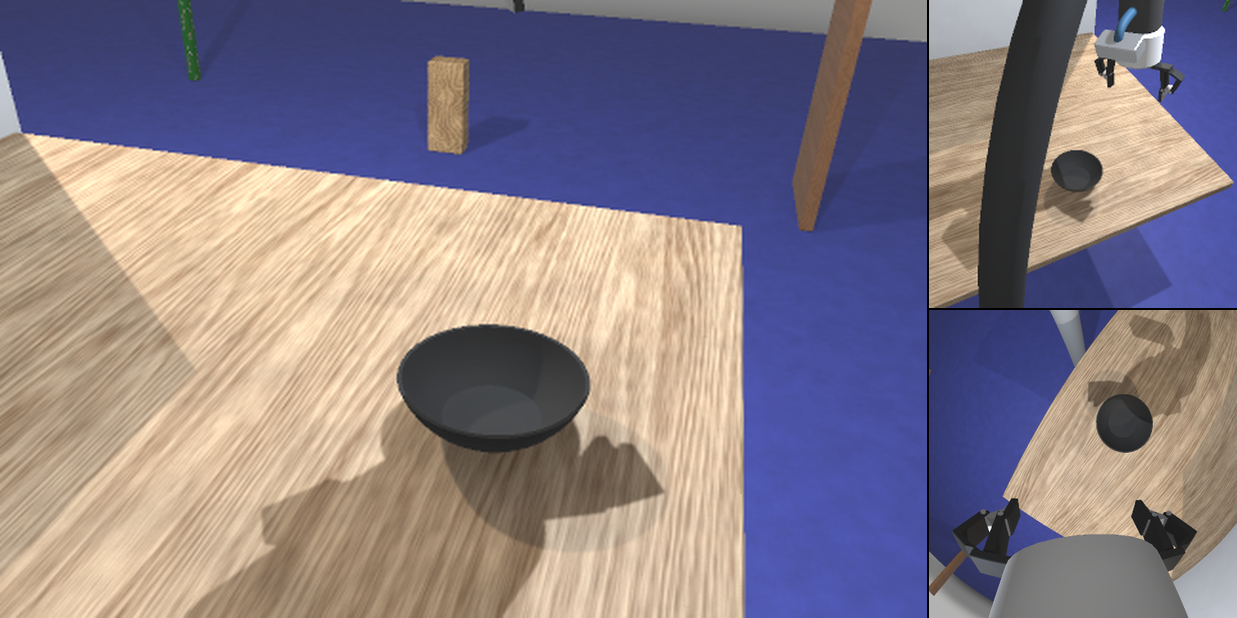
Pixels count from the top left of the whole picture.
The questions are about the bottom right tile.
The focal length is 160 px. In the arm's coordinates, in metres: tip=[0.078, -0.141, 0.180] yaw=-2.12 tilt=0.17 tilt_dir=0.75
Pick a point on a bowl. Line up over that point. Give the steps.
Bowl: pixel (1124, 423)
Spot straight below the gripper: (1088, 448)
Error right in the picture ≈ 0.085 m
Error up in the picture ≈ 0.070 m
Picture right, in the arm's axes = (cos(yaw), sin(yaw)) = (cos(-2.12), sin(-2.12)) = (-0.522, -0.853)
Picture up, in the arm's axes = (-sin(yaw), cos(yaw)) = (0.853, -0.522)
Move = error right * picture right + error up * picture up = 0.085 * (-0.522, -0.853) + 0.070 * (0.853, -0.522) = (0.015, -0.109) m
Goal = tip + move = (0.078, -0.141) + (0.015, -0.109) = (0.093, -0.250) m
Length of the move = sqrt(0.015^2 + (-0.109)^2) = 0.110 m
Lined up already (within 0.02 m)? 0.110 >= 0.02, so no
